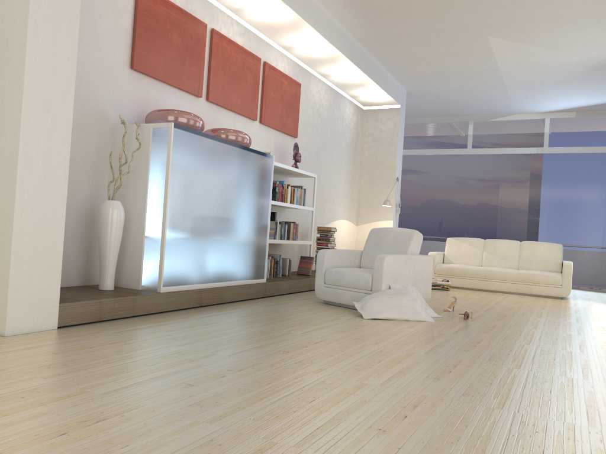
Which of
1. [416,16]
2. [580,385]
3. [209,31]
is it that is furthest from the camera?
[416,16]

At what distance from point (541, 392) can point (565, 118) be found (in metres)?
9.74

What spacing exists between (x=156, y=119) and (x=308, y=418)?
3.32 metres

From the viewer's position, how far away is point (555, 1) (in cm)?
603

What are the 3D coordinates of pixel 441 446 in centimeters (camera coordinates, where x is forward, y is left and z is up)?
(184, -49, -77)

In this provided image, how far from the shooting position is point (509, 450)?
184 cm

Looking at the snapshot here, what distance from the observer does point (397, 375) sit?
277 centimetres

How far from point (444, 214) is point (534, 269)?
27.8 feet

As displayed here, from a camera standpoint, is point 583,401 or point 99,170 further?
point 99,170

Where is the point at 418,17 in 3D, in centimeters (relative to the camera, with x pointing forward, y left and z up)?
(670, -148, 268)

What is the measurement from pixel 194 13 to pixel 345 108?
4196 millimetres

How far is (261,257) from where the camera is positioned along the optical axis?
5649 mm

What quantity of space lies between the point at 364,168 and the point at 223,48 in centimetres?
463

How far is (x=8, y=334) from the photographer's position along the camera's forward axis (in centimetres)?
308

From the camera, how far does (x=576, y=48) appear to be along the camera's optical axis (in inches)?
290

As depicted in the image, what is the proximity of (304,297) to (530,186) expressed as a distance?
716 centimetres

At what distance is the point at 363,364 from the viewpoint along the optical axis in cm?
297

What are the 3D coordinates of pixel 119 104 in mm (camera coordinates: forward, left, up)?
(4652, 1629, 1083)

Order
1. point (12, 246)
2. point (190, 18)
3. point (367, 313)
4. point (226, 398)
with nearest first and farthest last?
point (226, 398) → point (12, 246) → point (367, 313) → point (190, 18)

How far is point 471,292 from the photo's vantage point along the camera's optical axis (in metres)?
8.09

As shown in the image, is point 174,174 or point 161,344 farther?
point 174,174

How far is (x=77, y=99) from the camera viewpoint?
4.26 metres

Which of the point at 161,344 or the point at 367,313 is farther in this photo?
the point at 367,313
